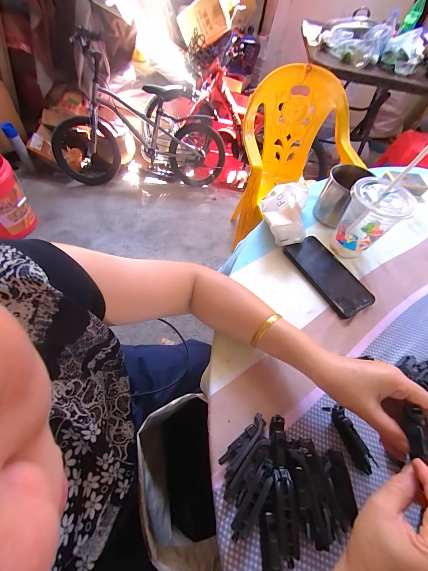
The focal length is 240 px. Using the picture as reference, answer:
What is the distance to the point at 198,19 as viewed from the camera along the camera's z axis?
1236 mm

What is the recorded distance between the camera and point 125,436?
1.248ft

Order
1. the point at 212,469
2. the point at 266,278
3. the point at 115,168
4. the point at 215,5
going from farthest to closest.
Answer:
the point at 115,168 → the point at 215,5 → the point at 266,278 → the point at 212,469

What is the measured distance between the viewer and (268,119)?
3.602ft

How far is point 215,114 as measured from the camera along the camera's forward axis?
4.596 ft

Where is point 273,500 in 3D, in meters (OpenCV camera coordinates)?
(0.062, 0.226, 0.252)

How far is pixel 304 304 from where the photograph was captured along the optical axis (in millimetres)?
396

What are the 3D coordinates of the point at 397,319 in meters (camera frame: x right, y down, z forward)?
(0.301, 0.057, 0.395)

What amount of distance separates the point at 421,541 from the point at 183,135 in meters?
1.841

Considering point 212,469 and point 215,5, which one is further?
point 215,5

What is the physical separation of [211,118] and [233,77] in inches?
18.27

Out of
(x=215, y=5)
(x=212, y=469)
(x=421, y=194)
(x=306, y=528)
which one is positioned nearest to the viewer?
(x=306, y=528)

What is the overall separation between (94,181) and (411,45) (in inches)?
71.99

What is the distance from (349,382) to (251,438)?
0.130 metres

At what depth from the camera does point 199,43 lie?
1260 millimetres

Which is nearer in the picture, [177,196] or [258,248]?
[258,248]

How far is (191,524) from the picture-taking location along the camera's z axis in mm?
532

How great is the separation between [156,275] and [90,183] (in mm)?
1505

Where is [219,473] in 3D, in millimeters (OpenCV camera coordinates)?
(6, 217, 276)

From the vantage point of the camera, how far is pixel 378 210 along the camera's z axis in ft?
1.203

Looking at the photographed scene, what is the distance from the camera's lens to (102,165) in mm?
1513

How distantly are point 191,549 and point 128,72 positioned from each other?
6.282 feet

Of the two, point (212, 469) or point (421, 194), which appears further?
point (421, 194)
